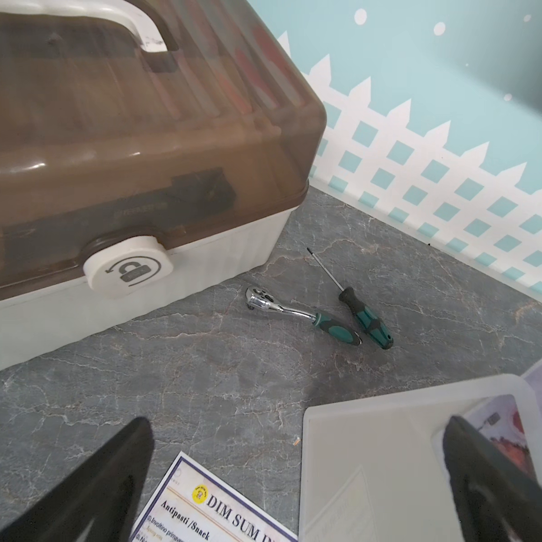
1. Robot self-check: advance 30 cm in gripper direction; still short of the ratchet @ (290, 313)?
no
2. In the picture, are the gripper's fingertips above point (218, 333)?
no
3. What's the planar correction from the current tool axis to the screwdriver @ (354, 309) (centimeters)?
7.8 cm to the right and 13.8 cm down
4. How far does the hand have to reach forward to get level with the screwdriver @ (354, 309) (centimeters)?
26.1 cm
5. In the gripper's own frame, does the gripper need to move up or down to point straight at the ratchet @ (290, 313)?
down
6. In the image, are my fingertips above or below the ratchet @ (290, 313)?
below
